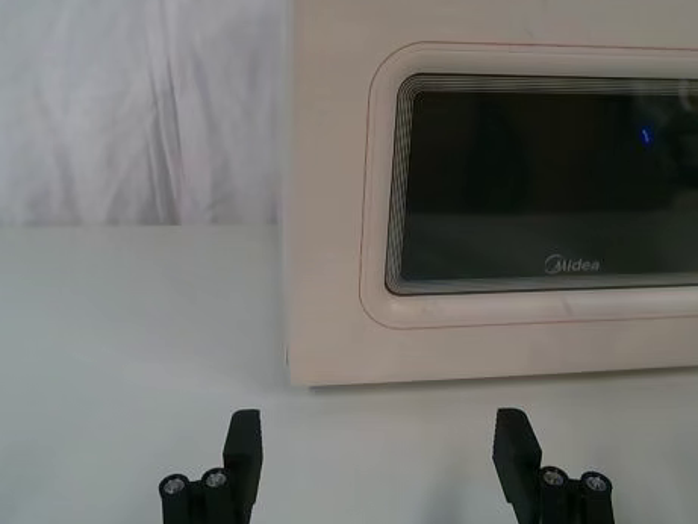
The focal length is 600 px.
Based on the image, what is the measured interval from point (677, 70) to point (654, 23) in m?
0.030

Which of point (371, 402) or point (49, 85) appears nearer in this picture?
point (371, 402)

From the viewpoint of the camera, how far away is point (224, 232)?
24.47 inches

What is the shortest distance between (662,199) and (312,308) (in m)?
0.214

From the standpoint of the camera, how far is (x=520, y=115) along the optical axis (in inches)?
12.25

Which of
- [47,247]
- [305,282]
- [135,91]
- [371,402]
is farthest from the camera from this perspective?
[135,91]

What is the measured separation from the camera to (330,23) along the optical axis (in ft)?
0.885

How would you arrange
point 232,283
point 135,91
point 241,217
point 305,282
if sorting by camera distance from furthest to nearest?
point 241,217, point 135,91, point 232,283, point 305,282

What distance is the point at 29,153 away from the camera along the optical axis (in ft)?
2.102

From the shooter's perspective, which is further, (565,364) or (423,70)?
(565,364)

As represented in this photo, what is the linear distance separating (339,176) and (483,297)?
120 millimetres

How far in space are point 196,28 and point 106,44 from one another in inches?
3.71

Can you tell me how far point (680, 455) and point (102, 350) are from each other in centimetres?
37.3

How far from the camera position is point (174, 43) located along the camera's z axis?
611mm

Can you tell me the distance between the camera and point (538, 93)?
0.306 meters

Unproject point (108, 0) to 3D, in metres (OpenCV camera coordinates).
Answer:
(-0.245, -0.265, 0.588)

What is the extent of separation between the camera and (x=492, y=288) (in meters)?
0.360

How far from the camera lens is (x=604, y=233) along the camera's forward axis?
355 millimetres

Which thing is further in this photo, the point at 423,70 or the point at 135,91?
the point at 135,91

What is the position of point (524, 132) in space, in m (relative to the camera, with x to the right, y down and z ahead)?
(0.094, -0.069, 0.316)

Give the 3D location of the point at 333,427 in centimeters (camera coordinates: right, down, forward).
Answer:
(-0.9, 9.7, 35.9)

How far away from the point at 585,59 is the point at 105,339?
364mm

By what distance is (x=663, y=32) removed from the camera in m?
0.296
